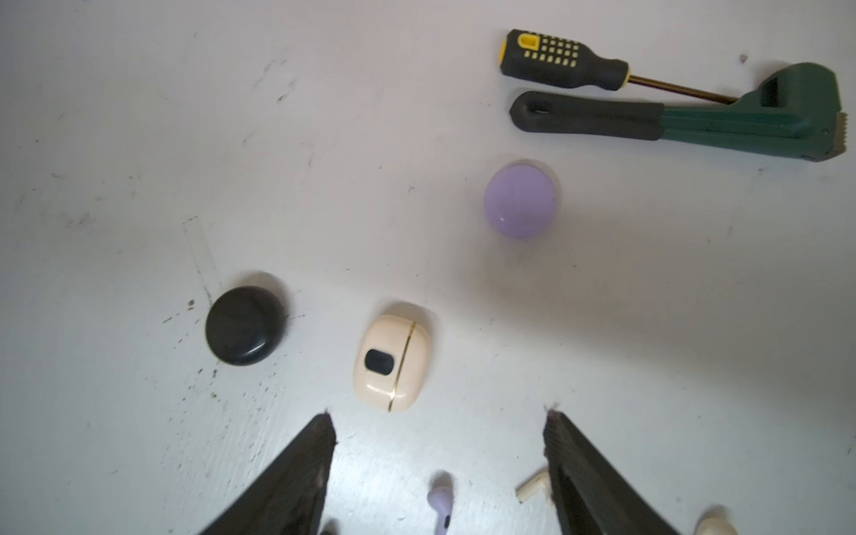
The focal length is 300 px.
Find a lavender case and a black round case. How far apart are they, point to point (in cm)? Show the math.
Lavender case: at (520, 201), depth ≈ 20.3 cm
Black round case: at (244, 324), depth ≈ 19.4 cm
Difference across the image ≈ 19.7 cm
Depth difference = 20.3 − 19.4 = 0.9 cm
Straight-line distance = √(difference across the image² + depth difference²) = √(19.7² + 0.9²) = 19.7 cm
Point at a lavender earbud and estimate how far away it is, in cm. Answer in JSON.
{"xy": [440, 503], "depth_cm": 18.5}
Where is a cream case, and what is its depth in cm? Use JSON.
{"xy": [391, 362], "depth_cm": 18.6}
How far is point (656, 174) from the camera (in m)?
0.223
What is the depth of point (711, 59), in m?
0.237
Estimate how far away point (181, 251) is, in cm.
22.3
